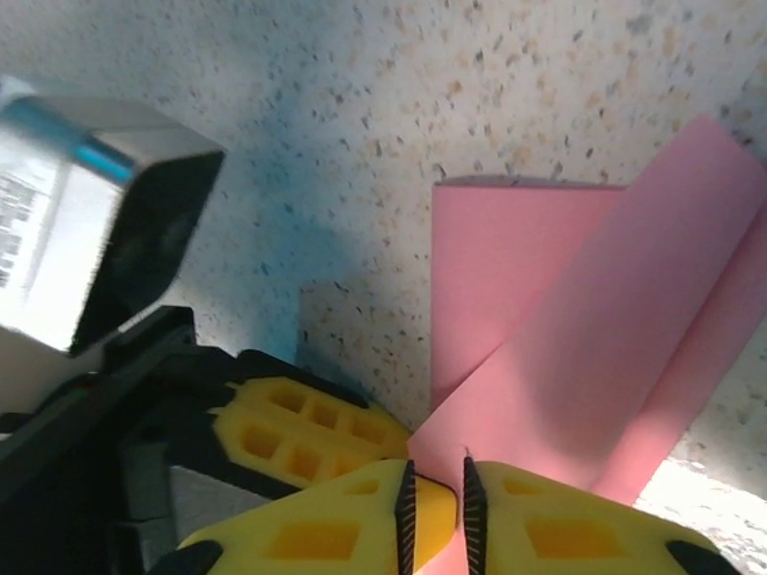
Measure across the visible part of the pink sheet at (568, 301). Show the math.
Real span ≈ 7.3 cm
Edges: (432, 289), (761, 320)
Apparent span = √((761 − 432)² + (320 − 289)²) = 330 px
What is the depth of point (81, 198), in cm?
9.1
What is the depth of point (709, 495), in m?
0.101
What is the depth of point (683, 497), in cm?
10.4
